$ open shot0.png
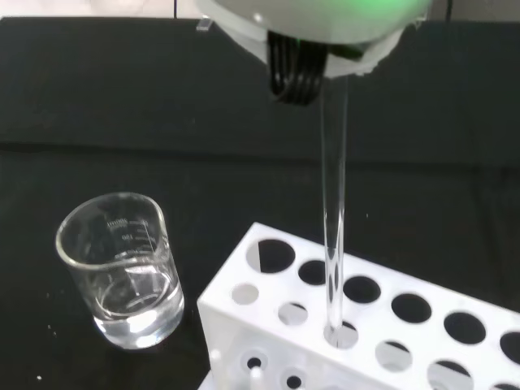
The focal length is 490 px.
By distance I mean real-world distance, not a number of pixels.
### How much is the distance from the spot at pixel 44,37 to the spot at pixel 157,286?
57.3 centimeters

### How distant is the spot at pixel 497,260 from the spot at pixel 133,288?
28.8 centimeters

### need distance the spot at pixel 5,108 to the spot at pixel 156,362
41.7 centimeters

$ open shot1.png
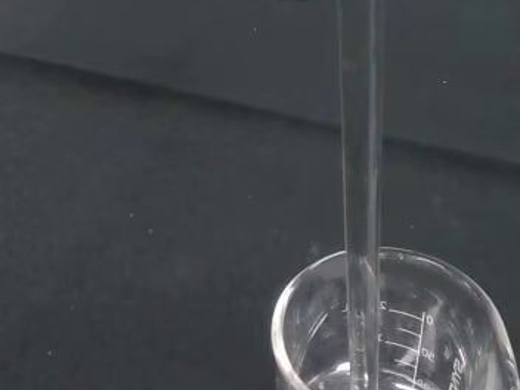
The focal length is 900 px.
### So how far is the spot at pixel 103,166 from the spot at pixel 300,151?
10.3 centimeters

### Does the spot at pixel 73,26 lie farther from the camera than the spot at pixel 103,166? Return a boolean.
True

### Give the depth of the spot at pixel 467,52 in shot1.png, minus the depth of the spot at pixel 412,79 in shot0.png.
-8.2 centimeters

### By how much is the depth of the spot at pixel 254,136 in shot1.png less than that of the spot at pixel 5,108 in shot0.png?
13.2 centimeters

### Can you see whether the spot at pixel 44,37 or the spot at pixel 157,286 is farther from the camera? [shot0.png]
The spot at pixel 44,37

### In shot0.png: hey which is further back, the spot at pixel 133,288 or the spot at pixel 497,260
The spot at pixel 497,260

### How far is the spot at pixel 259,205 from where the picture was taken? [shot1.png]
44.3 centimeters

